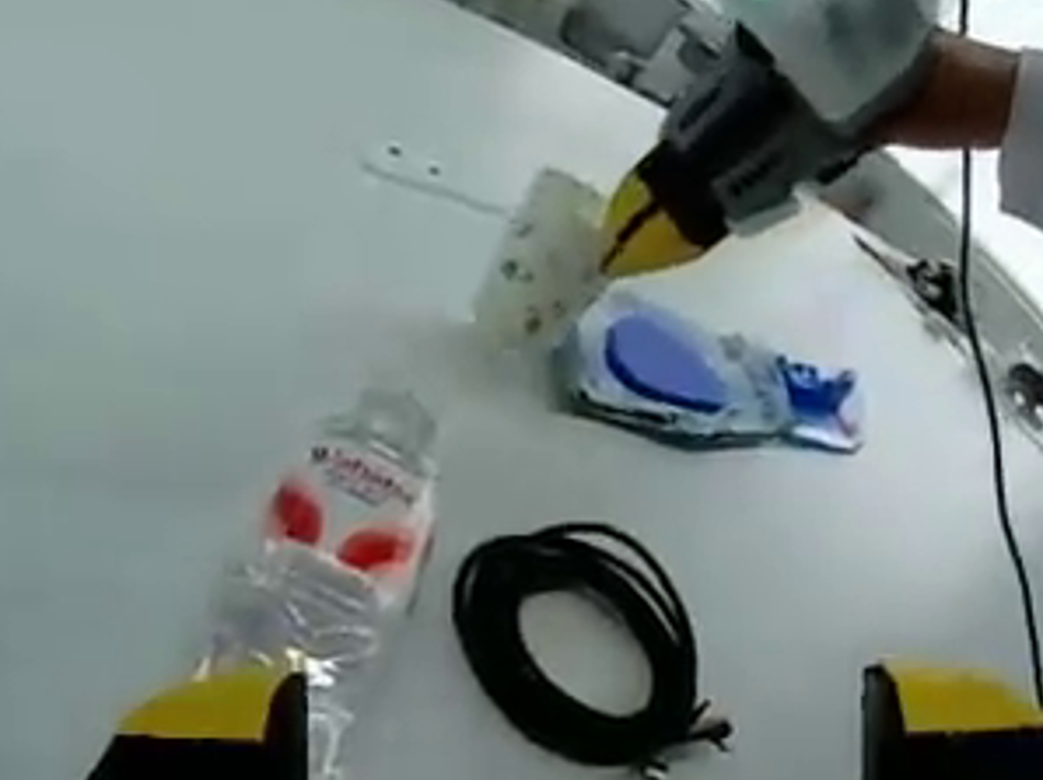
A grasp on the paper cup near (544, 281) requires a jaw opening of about 52 millimetres.
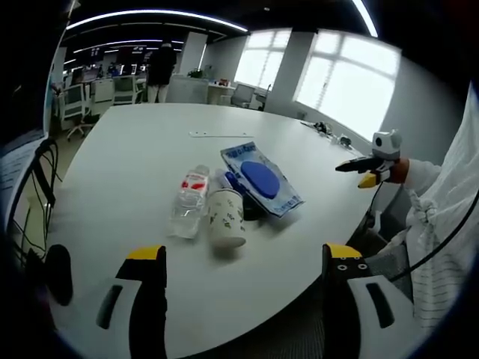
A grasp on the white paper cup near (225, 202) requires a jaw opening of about 55 millimetres.
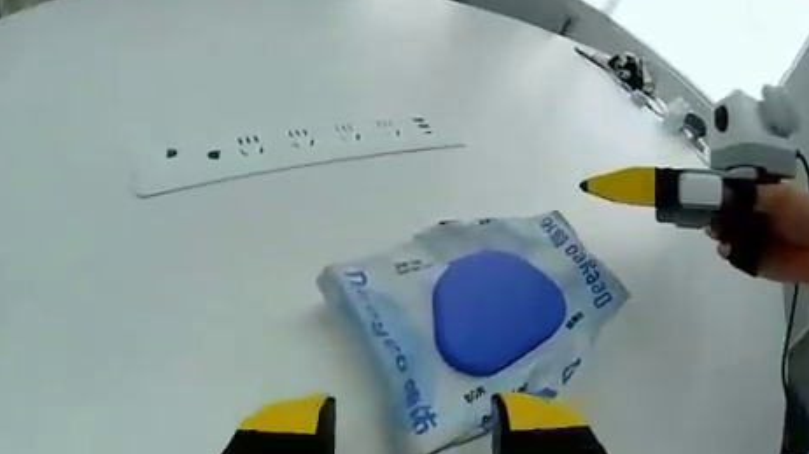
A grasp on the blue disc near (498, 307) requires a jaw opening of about 73 millimetres.
